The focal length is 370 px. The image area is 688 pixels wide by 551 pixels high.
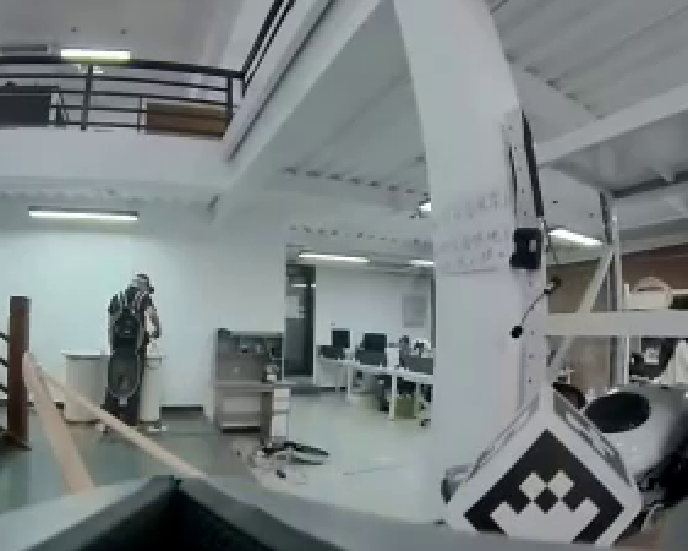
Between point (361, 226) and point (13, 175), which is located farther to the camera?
point (361, 226)

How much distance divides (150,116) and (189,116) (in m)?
0.392

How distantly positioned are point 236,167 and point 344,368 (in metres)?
3.788

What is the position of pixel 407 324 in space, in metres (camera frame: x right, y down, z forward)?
(1.046, 0.781, 6.382)

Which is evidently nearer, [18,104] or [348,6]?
[348,6]

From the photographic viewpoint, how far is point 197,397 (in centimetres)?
409.7

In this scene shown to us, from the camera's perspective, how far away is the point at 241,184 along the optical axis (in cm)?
325.9

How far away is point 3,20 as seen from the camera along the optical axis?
350.2 centimetres

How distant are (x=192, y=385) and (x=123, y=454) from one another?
1608mm

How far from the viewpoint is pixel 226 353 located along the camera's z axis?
420.9cm

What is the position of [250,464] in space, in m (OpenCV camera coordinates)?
(-0.808, 1.890, 3.380)

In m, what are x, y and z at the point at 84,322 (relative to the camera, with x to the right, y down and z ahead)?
(-2.852, 0.515, 3.414)

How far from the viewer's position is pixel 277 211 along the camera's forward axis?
4.945 metres

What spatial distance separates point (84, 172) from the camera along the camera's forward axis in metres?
2.573

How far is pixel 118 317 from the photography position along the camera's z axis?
9.535ft

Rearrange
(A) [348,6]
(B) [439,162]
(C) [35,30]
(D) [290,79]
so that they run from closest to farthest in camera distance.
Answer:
(B) [439,162] → (A) [348,6] → (D) [290,79] → (C) [35,30]

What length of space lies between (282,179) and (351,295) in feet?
8.808

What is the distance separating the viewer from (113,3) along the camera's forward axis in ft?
13.854

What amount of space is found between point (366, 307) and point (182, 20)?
17.875ft

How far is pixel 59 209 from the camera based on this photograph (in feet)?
9.905

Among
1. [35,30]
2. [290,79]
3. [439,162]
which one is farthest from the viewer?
[35,30]

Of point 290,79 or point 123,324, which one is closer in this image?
point 290,79

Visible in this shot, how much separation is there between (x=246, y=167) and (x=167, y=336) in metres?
2.318
